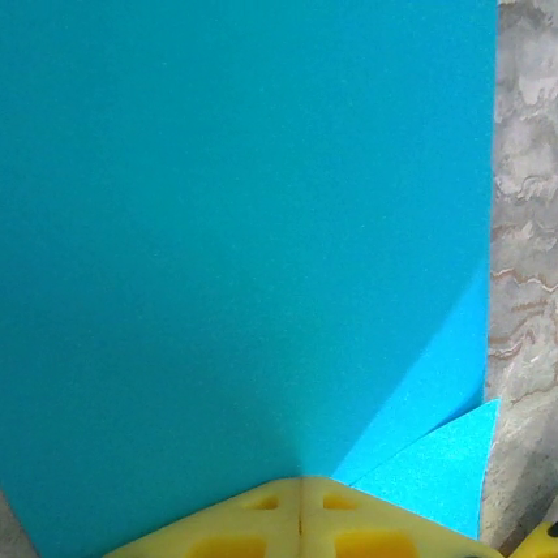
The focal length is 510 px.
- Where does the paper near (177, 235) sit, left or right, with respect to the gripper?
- left
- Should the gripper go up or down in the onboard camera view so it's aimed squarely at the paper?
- up
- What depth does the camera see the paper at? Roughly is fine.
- 6 cm
